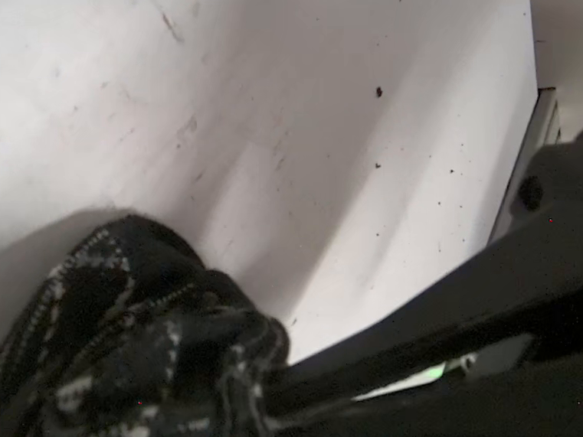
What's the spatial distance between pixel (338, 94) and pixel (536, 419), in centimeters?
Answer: About 12.7 cm
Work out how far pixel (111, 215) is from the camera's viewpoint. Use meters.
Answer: About 0.103 m
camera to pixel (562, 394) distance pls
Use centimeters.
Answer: About 9.3 cm
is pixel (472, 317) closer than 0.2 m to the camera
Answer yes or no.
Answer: Yes
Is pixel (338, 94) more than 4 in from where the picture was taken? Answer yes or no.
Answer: Yes
